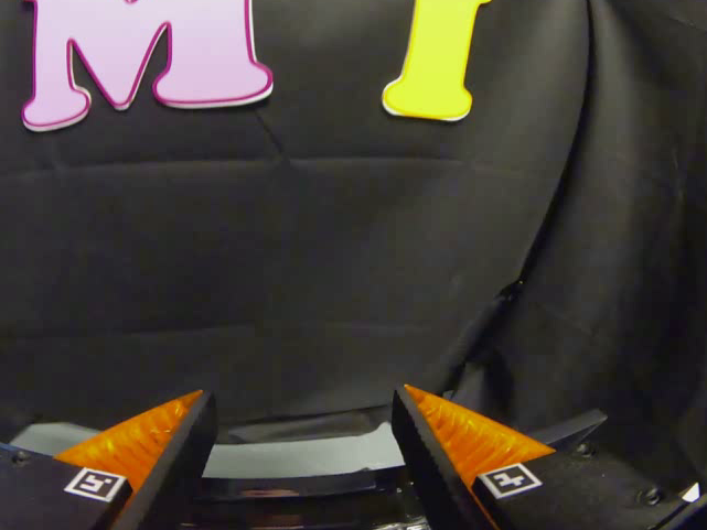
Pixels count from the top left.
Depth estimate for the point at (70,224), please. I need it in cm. It's about 43.8 centimeters away.
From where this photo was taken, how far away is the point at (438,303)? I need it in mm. It's 765 millimeters away.
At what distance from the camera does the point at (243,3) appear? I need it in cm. 32.6 centimeters.
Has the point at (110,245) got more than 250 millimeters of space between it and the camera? yes
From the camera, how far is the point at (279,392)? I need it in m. Looks like 0.770 meters.
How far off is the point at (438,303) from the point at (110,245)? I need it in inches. Close to 25.5 inches.
